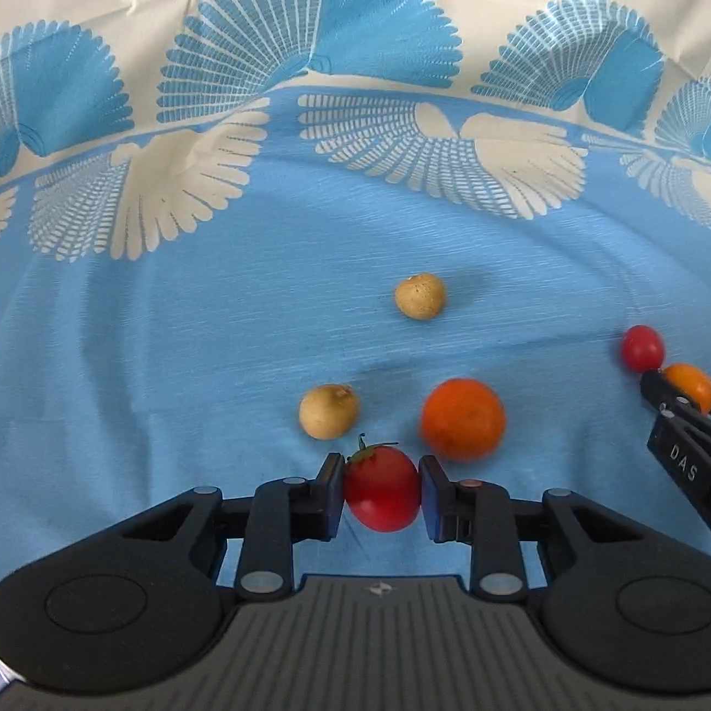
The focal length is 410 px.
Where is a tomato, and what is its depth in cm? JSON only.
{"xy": [382, 479], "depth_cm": 13.7}
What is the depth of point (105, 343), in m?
0.194
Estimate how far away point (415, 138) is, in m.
0.295
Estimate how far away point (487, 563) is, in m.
0.066
